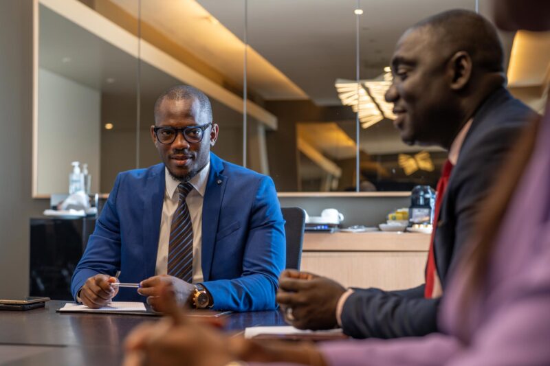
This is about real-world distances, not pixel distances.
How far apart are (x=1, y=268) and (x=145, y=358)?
4802mm

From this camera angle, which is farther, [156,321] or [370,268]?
[370,268]

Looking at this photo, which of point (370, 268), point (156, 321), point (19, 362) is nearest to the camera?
point (19, 362)

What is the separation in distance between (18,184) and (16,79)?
0.76m

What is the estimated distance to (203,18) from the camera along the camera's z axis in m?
4.84

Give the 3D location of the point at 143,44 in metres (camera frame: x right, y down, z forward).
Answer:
(-0.95, -1.00, 4.96)

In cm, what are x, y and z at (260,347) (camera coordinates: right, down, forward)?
(-2, 17, 70)

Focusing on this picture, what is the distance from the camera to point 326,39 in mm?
4703

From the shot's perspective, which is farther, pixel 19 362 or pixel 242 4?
pixel 242 4

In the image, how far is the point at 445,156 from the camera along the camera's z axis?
4473mm

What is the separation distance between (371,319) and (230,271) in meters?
1.13

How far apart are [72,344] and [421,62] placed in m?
0.86

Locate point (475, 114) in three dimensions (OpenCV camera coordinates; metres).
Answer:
(0.37, -0.13, 1.26)

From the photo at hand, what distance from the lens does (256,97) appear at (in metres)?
4.81

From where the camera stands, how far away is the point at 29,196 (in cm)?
500

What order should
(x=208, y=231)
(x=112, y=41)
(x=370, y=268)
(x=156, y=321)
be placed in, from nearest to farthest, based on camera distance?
1. (x=156, y=321)
2. (x=208, y=231)
3. (x=370, y=268)
4. (x=112, y=41)

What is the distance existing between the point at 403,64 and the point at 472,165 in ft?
1.04

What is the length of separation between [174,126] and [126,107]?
8.85ft

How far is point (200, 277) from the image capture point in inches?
90.7

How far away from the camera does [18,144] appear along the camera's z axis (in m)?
4.98

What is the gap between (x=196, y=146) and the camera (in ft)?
7.83

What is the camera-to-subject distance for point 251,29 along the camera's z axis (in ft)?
15.7

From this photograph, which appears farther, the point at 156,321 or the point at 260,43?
the point at 260,43
